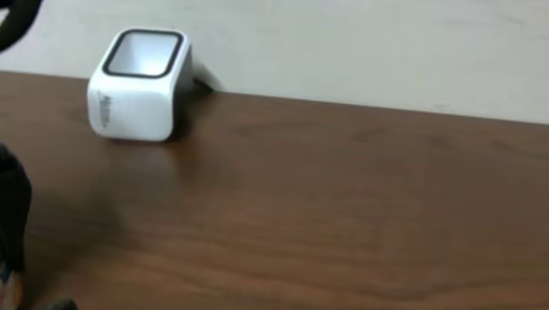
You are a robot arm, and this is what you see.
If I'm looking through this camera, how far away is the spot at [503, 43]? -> Approx. 53.9 cm.
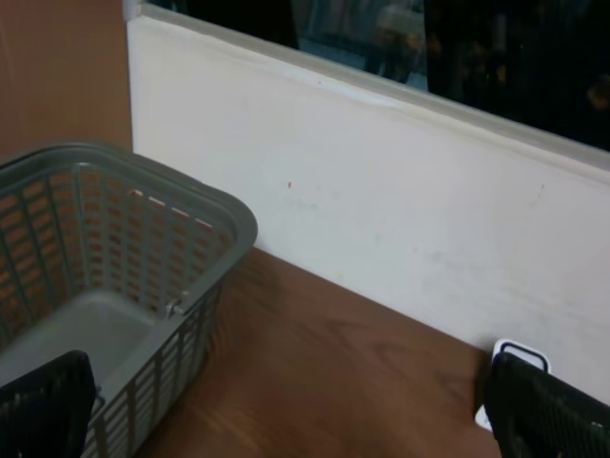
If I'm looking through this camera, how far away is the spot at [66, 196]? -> Approx. 52.2 cm.
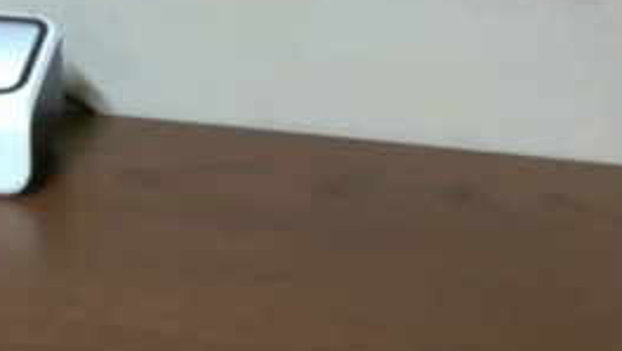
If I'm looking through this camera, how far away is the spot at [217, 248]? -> Approx. 45.0 cm.
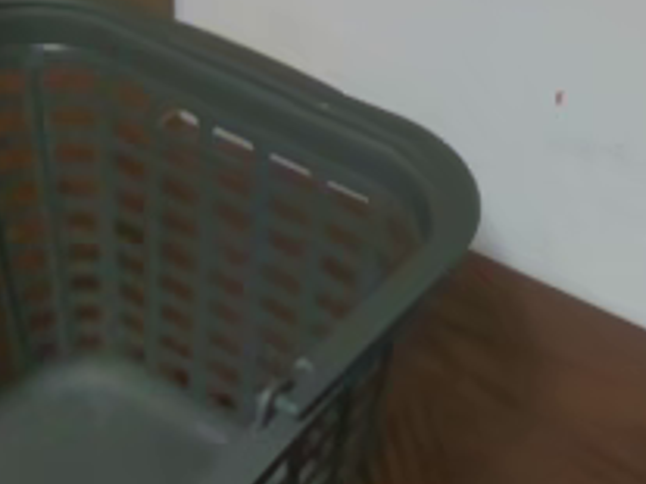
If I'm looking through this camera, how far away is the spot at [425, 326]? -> Approx. 77.5 cm.
